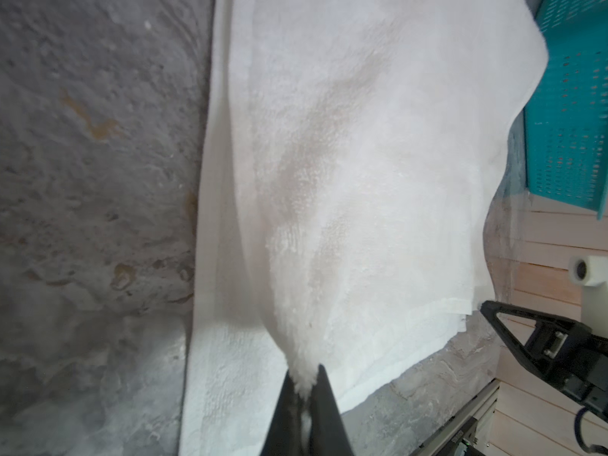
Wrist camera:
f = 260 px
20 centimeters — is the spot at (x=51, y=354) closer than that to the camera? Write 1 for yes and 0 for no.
1
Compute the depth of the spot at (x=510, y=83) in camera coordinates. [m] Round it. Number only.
0.31
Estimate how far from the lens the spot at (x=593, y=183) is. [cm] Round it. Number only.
40
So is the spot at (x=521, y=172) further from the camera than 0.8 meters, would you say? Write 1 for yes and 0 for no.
0
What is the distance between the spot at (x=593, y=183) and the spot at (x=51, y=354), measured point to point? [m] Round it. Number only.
0.64
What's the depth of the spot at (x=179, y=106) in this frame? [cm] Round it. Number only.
9
